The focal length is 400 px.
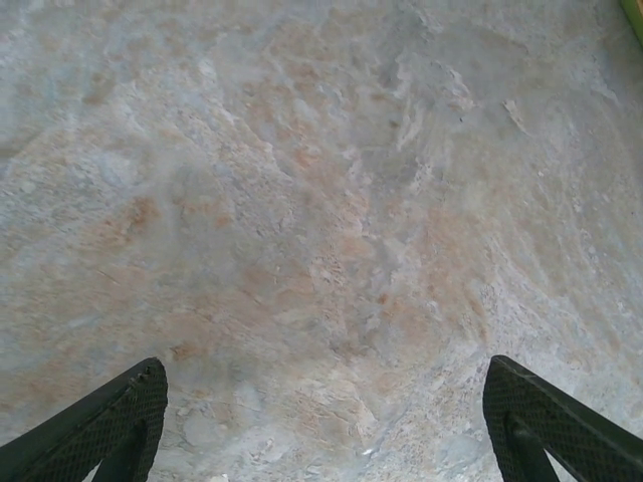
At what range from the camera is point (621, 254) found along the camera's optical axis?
227 millimetres

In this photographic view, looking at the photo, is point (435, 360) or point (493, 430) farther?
point (435, 360)

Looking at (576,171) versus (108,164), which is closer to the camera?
(108,164)

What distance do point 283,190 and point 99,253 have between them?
0.09 m

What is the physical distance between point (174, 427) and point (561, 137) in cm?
25.9

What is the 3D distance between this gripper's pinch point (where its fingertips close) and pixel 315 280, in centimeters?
8.9

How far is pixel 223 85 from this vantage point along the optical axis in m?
0.19

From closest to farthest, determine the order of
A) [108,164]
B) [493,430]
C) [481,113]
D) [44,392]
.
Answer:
[493,430] → [44,392] → [108,164] → [481,113]

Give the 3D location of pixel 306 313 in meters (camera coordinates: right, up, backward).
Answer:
(-0.006, -0.032, -0.179)

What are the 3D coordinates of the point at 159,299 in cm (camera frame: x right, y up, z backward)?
(-6.8, -2.4, -16.6)

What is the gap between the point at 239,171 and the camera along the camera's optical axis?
0.19m

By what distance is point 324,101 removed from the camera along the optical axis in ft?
0.67

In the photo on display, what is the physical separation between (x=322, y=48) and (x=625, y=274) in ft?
0.70

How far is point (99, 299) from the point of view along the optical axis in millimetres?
161

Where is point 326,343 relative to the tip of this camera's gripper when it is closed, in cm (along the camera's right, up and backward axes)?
(0.1, -1.3, -8.2)

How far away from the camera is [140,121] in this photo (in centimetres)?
18.1

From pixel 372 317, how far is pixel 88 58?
180 mm

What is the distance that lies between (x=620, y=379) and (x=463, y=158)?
0.476ft

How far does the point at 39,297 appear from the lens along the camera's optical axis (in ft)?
0.51

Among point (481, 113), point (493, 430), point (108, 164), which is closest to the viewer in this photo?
point (493, 430)

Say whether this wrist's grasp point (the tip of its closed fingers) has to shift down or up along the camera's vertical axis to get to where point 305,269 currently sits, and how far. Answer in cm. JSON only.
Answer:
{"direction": "up", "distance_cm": 2.1}

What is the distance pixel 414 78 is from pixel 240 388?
7.29 inches

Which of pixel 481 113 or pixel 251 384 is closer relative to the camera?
pixel 251 384

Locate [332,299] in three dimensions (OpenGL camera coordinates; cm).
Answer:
(0.5, -2.6, -18.3)

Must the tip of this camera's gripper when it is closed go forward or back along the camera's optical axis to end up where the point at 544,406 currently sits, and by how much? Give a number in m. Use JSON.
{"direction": "back", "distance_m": 0.025}

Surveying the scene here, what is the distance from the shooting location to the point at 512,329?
0.20 metres

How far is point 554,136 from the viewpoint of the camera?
0.23 meters
